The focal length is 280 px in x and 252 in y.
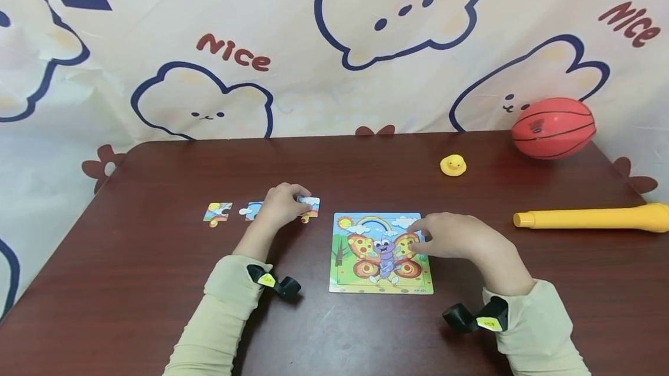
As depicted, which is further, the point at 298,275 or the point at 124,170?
the point at 124,170

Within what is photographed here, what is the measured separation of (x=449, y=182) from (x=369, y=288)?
0.906 ft

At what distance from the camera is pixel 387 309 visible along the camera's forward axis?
14.83 inches

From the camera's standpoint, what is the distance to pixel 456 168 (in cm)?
50.9

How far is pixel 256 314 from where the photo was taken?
38.1cm

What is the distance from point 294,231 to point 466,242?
0.27 m

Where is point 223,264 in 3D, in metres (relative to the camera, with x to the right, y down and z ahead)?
(-0.139, 0.106, 0.353)

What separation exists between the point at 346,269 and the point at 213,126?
0.43 meters

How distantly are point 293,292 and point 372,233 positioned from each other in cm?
16.3

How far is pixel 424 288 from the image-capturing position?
391mm

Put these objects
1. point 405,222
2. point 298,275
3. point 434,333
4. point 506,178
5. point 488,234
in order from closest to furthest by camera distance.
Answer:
point 488,234, point 434,333, point 298,275, point 405,222, point 506,178

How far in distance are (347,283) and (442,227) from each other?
0.546 ft

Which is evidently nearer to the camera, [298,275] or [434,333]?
[434,333]

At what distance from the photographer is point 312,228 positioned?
46.8 centimetres

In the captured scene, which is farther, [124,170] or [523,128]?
[124,170]

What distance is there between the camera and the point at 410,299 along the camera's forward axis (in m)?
0.38

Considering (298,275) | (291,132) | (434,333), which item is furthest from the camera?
(291,132)

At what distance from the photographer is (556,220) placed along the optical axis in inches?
16.73

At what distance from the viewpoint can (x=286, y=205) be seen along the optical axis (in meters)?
0.41

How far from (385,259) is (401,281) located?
43mm

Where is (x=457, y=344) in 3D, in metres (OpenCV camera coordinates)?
(0.154, 0.219, 0.344)

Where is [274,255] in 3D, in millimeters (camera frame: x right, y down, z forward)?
(-96, 119, 447)

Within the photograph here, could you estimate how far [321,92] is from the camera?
0.56 m
